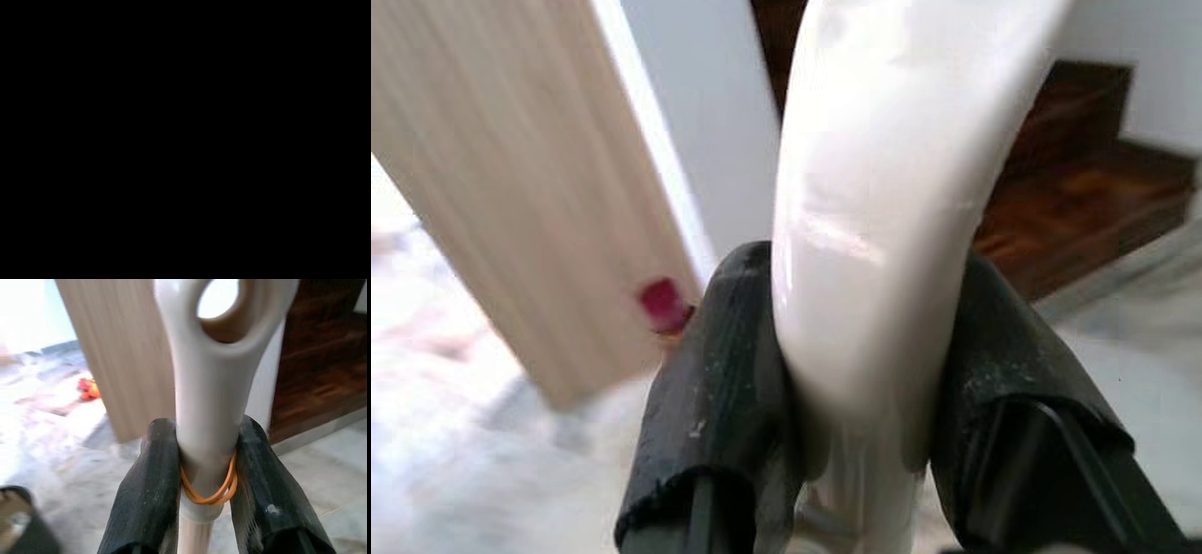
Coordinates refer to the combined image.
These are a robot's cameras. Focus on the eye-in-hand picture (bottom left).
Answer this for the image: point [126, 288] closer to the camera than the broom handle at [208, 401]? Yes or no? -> No
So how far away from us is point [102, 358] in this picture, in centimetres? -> Around 99.2 centimetres
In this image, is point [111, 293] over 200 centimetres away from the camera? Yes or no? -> No
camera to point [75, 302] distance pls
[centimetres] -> Around 87.0 centimetres
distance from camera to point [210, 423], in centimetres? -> Around 6.6 centimetres
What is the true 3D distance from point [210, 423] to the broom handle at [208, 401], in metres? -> Around 0.007 metres
